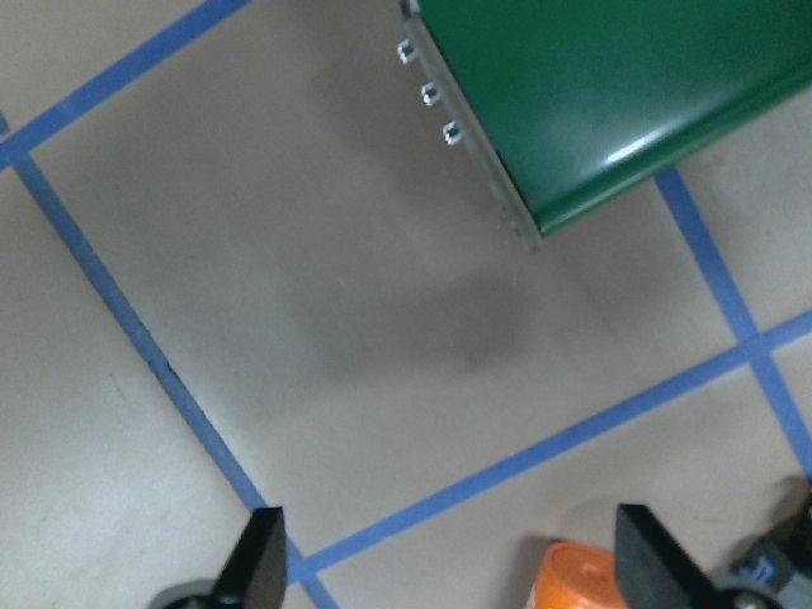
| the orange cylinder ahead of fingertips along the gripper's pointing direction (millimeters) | 90 |
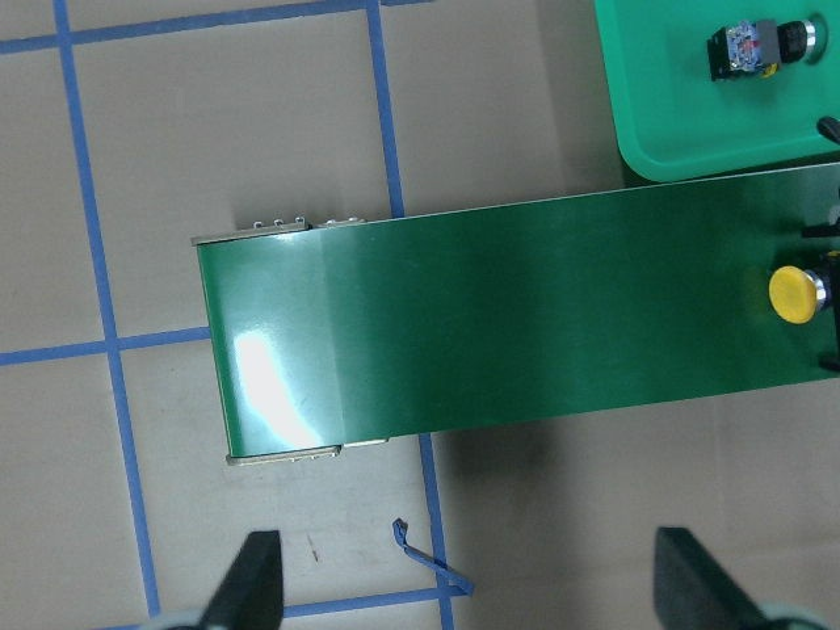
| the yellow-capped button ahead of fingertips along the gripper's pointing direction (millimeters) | 237 |
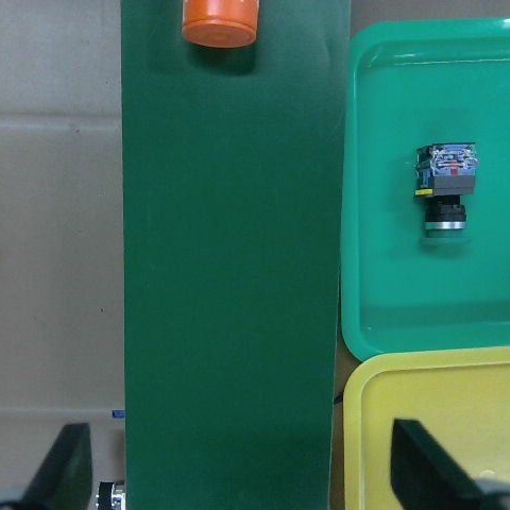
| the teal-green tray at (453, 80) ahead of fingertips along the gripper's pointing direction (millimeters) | 247 |
